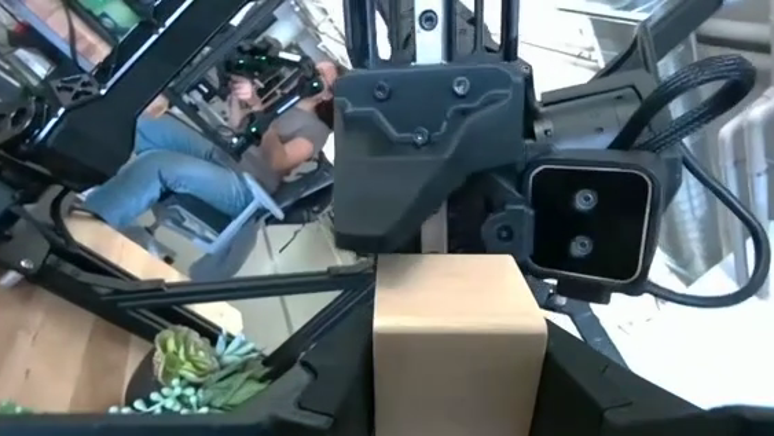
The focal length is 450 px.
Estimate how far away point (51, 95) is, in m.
0.387
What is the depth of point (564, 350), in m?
0.081
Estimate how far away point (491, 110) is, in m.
0.135
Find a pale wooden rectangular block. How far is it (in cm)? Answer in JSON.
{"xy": [459, 328], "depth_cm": 8.5}
